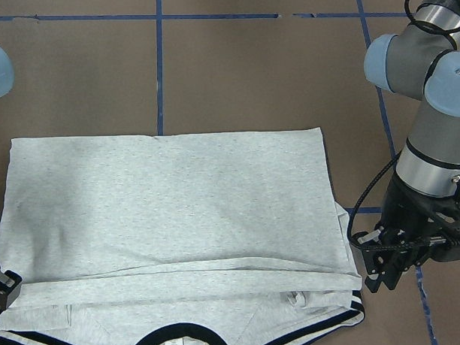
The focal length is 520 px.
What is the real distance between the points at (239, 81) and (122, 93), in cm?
21.4
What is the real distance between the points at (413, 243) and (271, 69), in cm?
42.6
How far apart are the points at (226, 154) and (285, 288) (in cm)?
23.8
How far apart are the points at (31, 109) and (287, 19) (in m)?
0.512
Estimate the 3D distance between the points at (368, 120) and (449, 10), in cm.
27.1
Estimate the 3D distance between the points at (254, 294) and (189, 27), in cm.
50.8
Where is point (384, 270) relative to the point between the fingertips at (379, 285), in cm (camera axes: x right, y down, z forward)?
-0.5, -2.9, -3.5
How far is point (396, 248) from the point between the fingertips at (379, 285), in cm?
9.5
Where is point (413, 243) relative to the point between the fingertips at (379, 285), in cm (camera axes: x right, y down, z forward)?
2.2, -7.1, -6.1
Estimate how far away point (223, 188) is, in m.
0.853
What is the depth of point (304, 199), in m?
0.840
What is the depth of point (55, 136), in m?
0.882
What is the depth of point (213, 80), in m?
0.949
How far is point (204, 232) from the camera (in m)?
0.821
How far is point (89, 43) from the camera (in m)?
0.967
